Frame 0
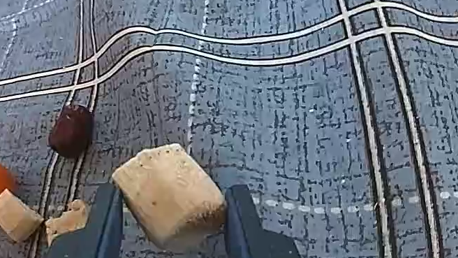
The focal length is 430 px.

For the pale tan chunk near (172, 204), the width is 2.2 cm.
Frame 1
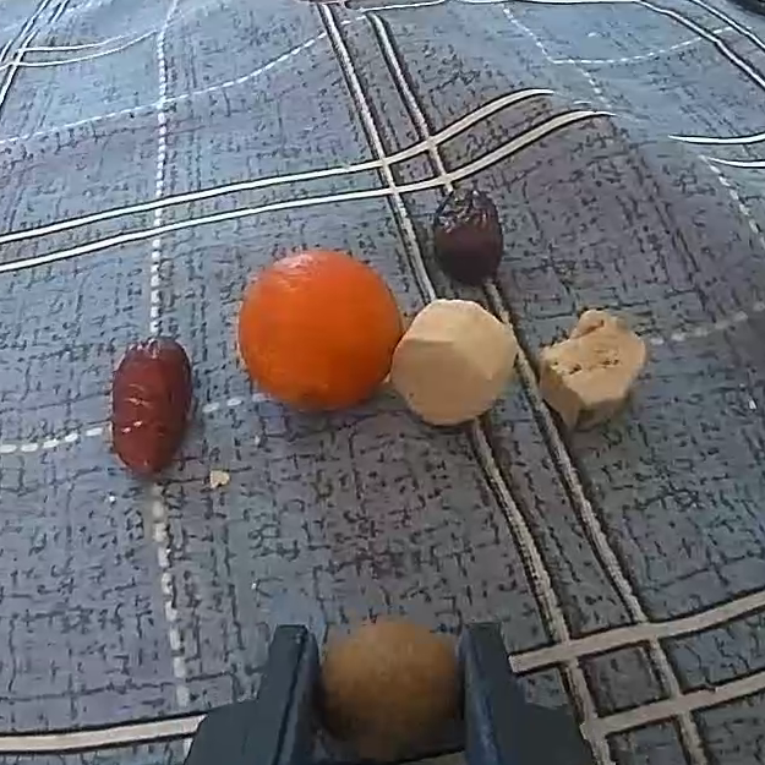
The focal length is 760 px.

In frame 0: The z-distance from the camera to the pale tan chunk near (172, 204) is 10.6 cm.
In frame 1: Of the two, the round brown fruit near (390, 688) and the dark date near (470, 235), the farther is the dark date.
